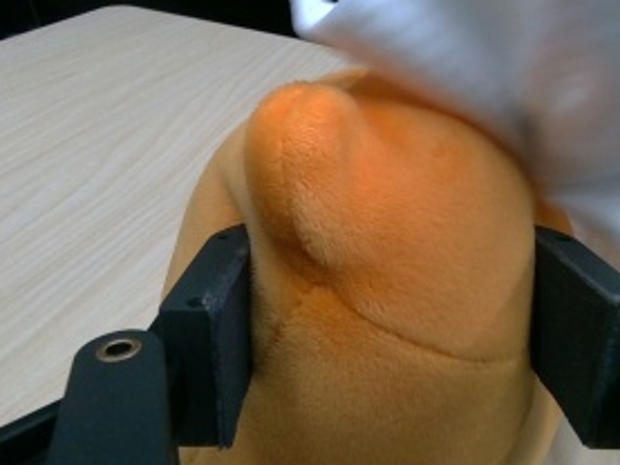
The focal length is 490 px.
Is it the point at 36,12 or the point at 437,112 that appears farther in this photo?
the point at 36,12

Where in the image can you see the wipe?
(551, 59)

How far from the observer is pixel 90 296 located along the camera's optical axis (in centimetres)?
23.2

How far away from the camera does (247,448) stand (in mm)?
87

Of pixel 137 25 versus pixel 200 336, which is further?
pixel 137 25

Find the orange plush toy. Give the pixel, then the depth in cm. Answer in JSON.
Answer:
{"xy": [386, 293], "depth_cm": 7.8}

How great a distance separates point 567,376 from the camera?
3.01 inches

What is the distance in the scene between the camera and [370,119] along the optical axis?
85mm

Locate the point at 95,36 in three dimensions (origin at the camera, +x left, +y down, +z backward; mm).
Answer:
(210, -193, -486)

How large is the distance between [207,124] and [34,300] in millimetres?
176

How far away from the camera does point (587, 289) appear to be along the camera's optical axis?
0.073 meters

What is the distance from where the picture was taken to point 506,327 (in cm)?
8.2

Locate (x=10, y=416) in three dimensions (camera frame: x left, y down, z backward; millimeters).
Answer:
(110, 68, -187)

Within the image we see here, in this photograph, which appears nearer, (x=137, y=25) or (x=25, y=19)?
(x=137, y=25)

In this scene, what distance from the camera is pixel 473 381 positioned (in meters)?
0.079

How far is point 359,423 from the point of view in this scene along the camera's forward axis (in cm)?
7.9

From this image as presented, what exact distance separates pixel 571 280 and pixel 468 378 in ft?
0.077

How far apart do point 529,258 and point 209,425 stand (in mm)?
62

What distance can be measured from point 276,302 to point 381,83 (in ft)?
0.149
